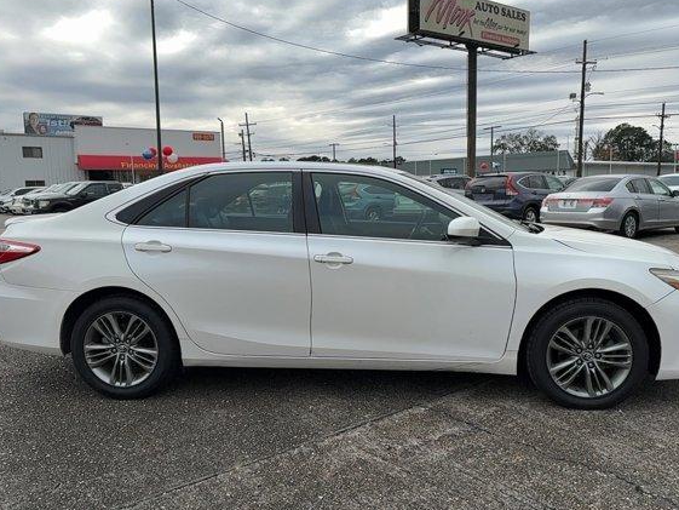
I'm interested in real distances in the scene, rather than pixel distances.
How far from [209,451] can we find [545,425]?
1.92 meters

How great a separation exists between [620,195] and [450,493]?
34.7 feet

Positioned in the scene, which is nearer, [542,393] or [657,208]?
[542,393]

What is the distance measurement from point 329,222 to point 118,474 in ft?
6.07

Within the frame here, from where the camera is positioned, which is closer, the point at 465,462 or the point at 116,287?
the point at 465,462

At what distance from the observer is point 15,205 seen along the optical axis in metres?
29.9

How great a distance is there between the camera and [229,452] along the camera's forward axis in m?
3.14

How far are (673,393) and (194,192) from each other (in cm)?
348

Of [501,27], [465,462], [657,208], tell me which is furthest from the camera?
[501,27]

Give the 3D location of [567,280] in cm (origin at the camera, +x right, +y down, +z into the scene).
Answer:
(137, 15, 342)

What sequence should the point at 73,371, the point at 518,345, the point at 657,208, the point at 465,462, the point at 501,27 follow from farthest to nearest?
1. the point at 501,27
2. the point at 657,208
3. the point at 73,371
4. the point at 518,345
5. the point at 465,462

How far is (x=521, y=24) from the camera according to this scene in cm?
3866

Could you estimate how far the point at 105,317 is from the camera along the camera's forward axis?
12.5 feet

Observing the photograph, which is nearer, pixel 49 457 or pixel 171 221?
pixel 49 457

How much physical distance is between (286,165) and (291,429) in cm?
170

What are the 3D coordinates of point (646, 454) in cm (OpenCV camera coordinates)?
(163, 106, 300)

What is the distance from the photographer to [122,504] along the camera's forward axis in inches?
105

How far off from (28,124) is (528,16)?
67152 millimetres

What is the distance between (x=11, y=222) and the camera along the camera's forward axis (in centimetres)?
424

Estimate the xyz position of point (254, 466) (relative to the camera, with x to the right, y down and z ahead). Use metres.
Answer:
(-0.44, 1.09, 2.98)

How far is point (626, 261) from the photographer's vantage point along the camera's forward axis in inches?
137

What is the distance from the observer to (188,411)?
12.1 ft

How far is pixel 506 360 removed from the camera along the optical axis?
11.7 feet
